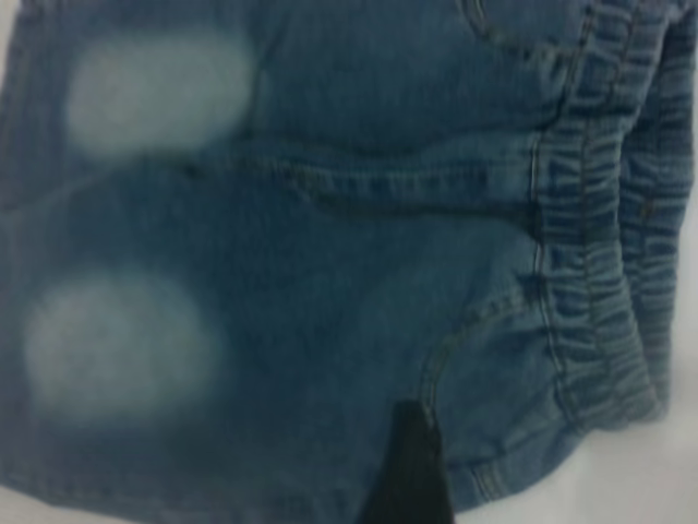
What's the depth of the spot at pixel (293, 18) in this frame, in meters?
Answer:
0.44 meters or so.
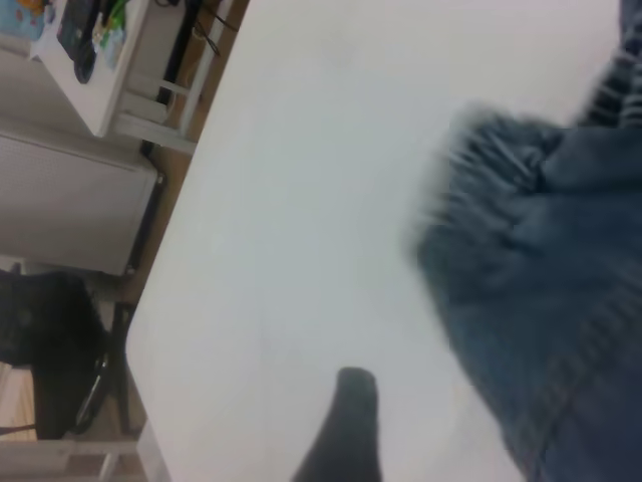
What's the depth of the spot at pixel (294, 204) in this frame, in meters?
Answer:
0.43 meters or so.
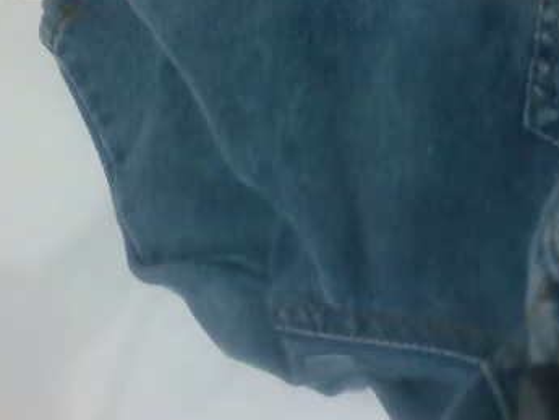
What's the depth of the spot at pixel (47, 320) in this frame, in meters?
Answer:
0.44 meters or so.
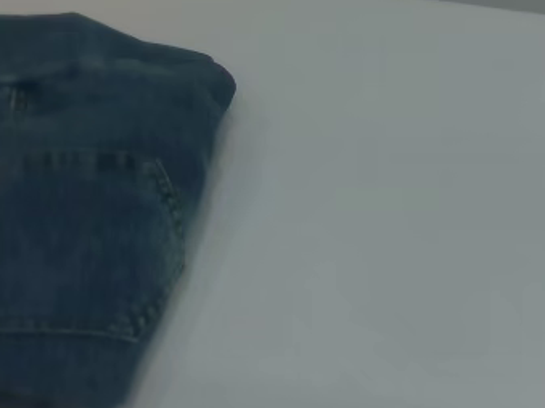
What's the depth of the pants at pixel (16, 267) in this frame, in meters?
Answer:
0.50 meters or so.
